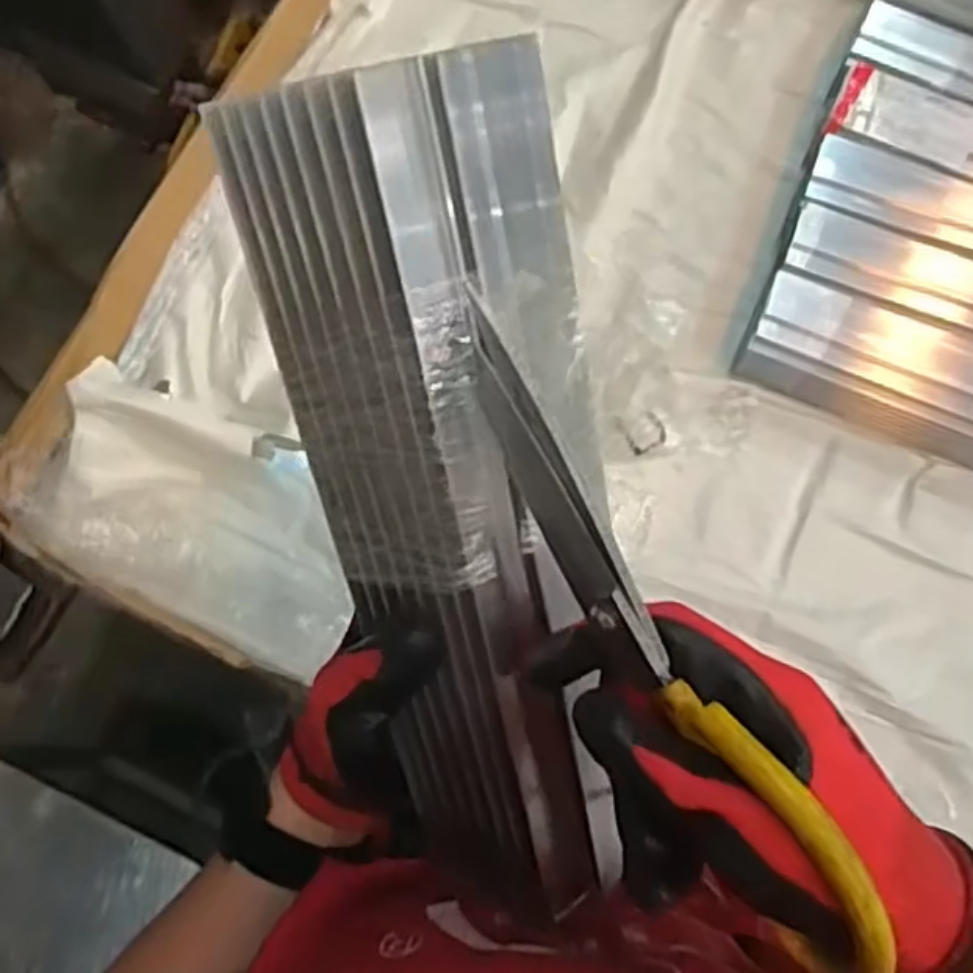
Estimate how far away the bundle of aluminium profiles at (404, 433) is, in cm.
31.1
